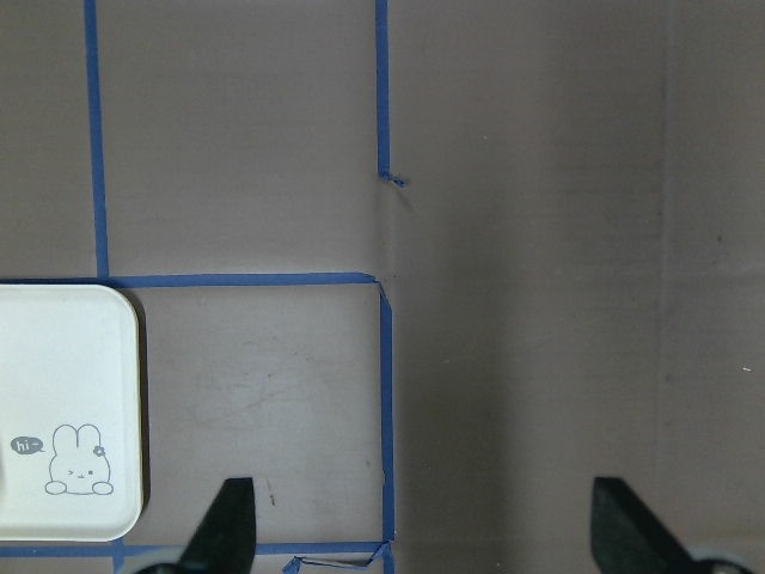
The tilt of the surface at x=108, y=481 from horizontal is 1 deg.
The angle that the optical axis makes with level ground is 86 deg.
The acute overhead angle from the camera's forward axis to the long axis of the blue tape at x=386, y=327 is 1 deg.
